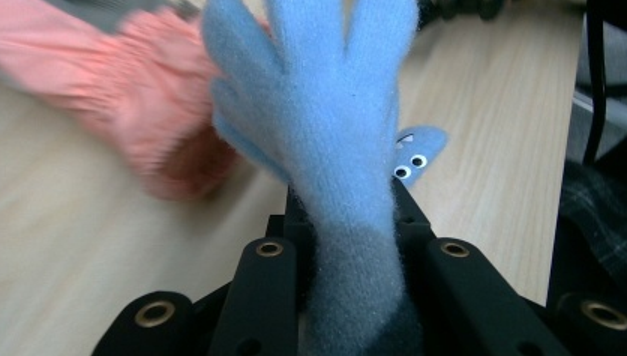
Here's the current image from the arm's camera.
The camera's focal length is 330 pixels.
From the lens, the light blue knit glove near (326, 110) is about 8.2 centimeters away.
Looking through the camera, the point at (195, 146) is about 13.5 centimeters away.
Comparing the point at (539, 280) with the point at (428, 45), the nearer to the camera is the point at (539, 280).
